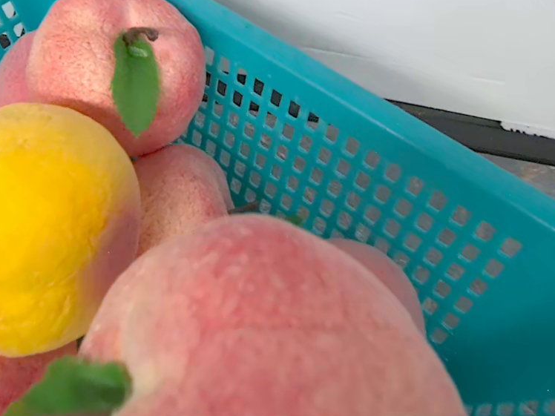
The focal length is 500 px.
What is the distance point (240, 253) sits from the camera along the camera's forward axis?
3.09 inches

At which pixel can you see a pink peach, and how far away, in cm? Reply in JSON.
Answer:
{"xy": [274, 408], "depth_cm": 6.6}

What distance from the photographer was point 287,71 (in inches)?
8.87

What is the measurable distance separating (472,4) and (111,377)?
33.6 cm

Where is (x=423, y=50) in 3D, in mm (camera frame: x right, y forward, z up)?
(107, 361, 110)

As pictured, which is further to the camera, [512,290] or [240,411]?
[512,290]

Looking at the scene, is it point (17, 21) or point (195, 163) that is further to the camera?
point (17, 21)

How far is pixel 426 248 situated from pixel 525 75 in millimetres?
204

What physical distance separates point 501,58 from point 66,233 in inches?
12.85

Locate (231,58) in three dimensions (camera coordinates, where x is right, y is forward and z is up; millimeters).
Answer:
(-23, 239, 70)

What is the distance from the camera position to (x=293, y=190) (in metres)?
0.271

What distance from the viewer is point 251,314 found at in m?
0.073

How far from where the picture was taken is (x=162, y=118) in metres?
0.210

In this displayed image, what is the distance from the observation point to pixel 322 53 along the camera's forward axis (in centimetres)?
37.1

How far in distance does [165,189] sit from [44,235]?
0.240 feet

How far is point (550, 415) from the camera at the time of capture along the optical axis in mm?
198

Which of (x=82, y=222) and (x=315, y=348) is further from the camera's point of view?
(x=82, y=222)

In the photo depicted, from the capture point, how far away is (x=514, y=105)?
1.249ft
